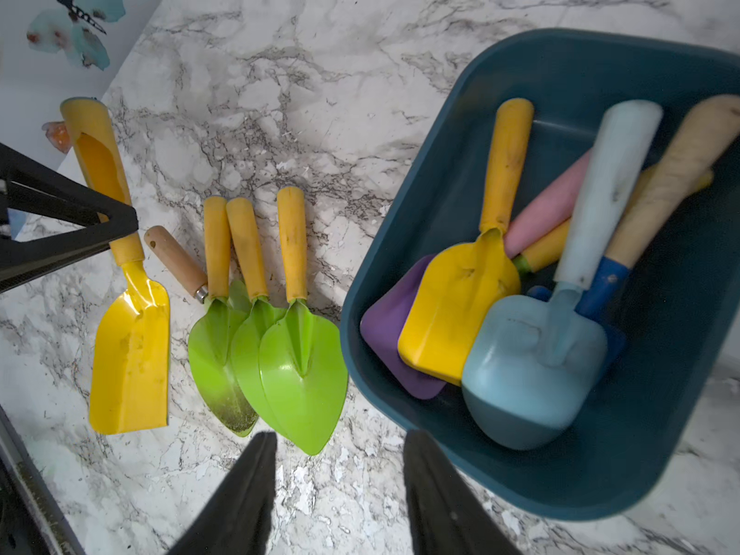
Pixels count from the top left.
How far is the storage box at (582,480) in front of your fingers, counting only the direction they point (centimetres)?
Around 3.6 cm forward.
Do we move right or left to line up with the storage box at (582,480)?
Right, as far as I can tell.
